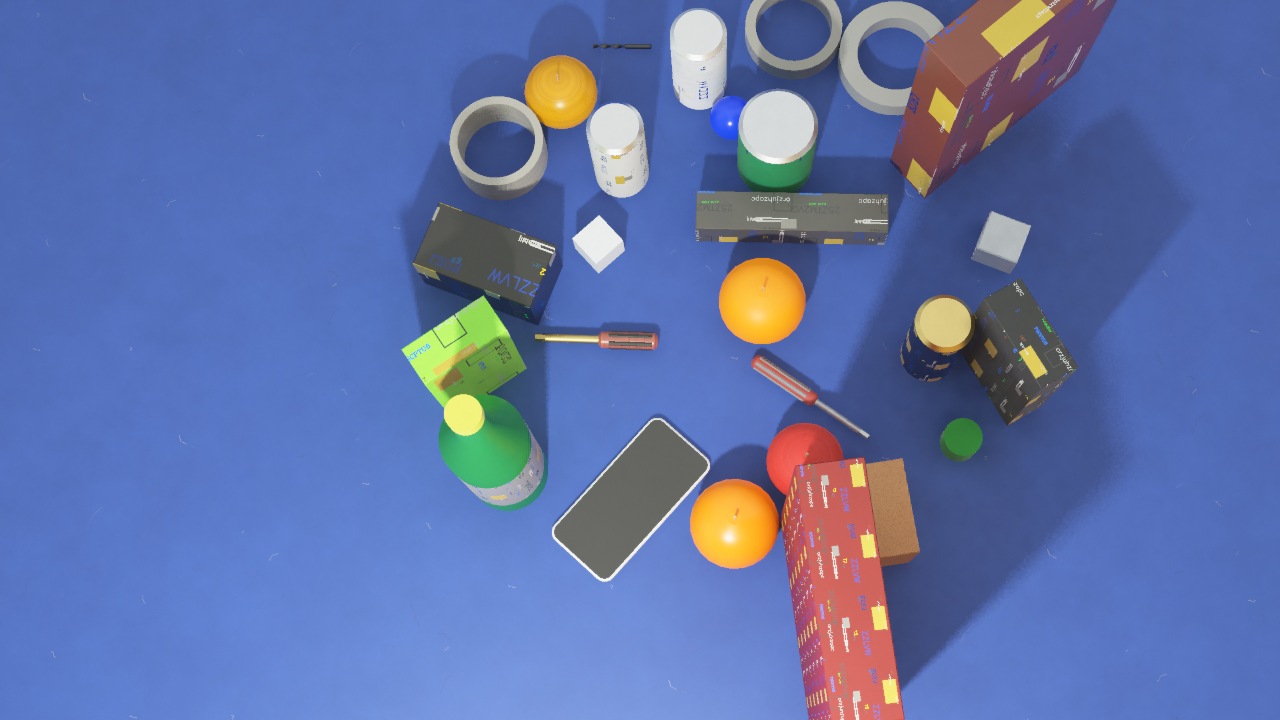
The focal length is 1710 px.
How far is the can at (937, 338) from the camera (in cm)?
150.0
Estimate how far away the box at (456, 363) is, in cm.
151.6
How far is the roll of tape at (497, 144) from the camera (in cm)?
167.7
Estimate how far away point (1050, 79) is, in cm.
162.7
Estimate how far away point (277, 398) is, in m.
1.665
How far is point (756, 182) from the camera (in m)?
1.653
